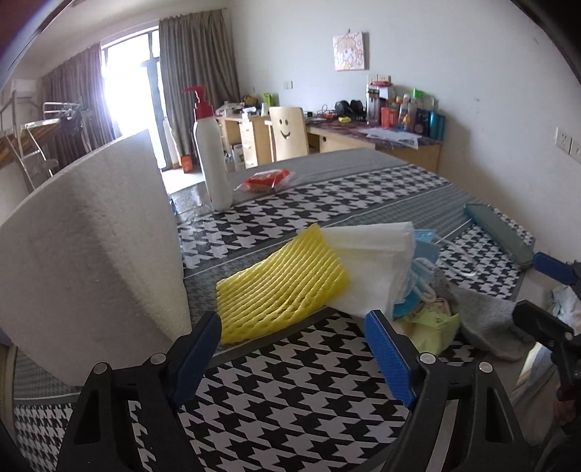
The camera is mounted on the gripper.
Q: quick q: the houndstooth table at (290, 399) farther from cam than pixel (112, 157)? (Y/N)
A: Y.
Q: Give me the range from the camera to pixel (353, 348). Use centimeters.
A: Looking through the camera, pixel (353, 348) is about 15.9 cm away.
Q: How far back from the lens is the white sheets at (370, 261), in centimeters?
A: The white sheets at (370, 261) appears at a camera distance of 14.7 cm.
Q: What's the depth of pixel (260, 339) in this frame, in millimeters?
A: From where the picture was taken, pixel (260, 339) is about 171 mm away.
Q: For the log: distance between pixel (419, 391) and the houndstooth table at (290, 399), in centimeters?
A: Taking depth into account, pixel (419, 391) and the houndstooth table at (290, 399) are 10.4 cm apart.
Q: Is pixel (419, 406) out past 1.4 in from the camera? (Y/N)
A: Y.
